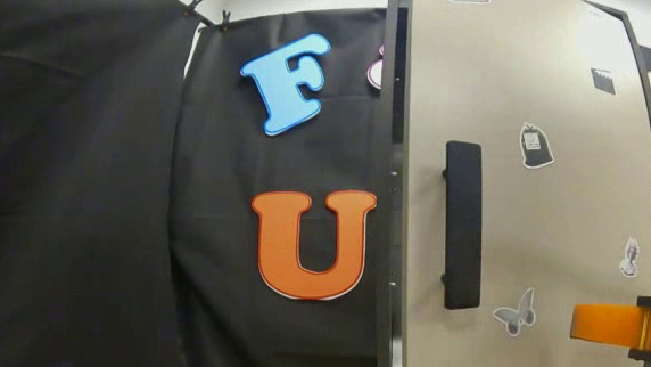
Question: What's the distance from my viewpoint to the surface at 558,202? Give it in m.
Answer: Maybe 0.288 meters.

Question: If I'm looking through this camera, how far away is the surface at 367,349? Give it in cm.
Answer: Around 78.1 centimeters.

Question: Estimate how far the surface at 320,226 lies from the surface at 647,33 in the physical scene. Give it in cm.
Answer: Close to 145.2 centimeters.

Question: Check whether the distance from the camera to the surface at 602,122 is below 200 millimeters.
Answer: No.

